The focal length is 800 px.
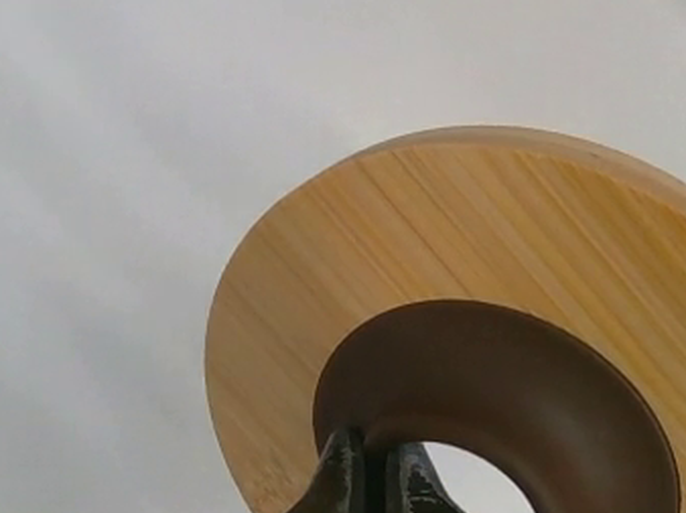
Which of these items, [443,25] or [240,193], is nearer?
[443,25]

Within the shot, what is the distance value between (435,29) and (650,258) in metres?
0.175

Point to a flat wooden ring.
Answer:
(646,264)

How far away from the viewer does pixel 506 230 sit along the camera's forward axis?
0.387 feet

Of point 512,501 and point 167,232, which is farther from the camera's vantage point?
point 167,232

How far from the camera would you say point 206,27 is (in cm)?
29.1

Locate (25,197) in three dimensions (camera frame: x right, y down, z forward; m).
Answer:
(-0.124, -0.022, 0.323)

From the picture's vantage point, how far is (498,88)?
0.266 meters

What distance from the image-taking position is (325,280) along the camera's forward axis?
0.135m

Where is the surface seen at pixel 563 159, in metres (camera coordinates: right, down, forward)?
(0.031, -0.013, 0.112)

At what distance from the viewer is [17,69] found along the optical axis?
1.033 feet

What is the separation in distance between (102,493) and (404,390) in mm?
249

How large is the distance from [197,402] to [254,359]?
0.176 m

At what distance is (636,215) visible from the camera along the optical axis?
11.0 centimetres

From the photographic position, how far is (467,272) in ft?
0.403

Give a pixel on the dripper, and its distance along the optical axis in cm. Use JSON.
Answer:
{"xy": [544, 408], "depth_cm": 11.9}

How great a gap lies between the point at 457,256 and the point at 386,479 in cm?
3.6

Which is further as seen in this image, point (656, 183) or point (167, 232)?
point (167, 232)

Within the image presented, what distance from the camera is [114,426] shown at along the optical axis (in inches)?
12.96
